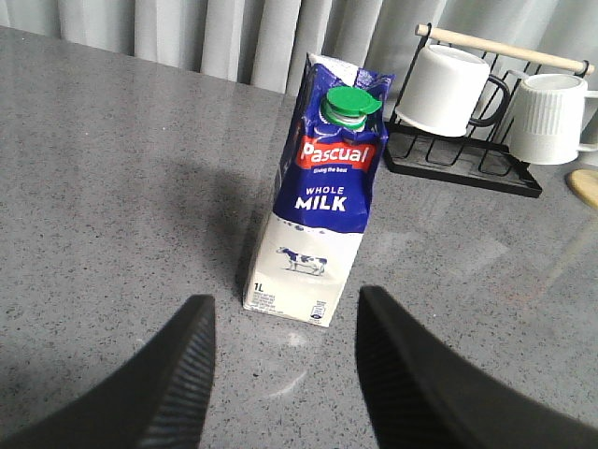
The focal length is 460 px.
The true width of the cup at (445, 84) is 13 cm.
The cup at (445, 84) has a depth from the camera of 55 cm.
